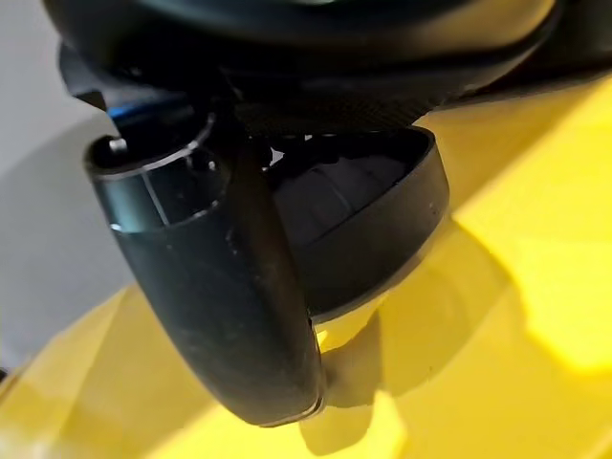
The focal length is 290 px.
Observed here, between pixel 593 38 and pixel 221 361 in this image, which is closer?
pixel 221 361

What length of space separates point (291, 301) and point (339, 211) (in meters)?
0.060

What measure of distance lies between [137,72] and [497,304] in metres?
0.127

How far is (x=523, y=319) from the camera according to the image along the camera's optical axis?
9.9 cm

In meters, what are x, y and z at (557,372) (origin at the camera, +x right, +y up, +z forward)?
(0.075, -0.039, 0.085)

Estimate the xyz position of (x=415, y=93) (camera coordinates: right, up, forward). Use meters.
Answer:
(0.023, 0.030, 0.060)

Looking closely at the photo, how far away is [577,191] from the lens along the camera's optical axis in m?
0.120

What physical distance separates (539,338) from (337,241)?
0.237ft

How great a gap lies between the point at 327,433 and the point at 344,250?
0.221 ft

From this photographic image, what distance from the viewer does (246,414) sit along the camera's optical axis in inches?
2.91

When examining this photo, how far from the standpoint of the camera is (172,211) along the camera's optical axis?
5.1 cm

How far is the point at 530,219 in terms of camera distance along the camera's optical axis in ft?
0.404

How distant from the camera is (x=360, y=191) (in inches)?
4.83

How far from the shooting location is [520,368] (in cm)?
9.0

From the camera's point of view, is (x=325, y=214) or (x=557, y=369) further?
(x=325, y=214)

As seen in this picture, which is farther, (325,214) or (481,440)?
(325,214)

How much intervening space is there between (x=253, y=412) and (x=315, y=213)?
0.076m

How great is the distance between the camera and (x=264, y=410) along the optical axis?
7.3 centimetres

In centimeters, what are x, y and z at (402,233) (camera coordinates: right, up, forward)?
(3.7, 0.2, 11.1)

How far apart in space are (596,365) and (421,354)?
49 millimetres

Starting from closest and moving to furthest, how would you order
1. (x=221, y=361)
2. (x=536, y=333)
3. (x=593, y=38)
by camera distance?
(x=221, y=361)
(x=536, y=333)
(x=593, y=38)

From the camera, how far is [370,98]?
0.061 metres

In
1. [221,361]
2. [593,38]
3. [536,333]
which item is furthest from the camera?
[593,38]
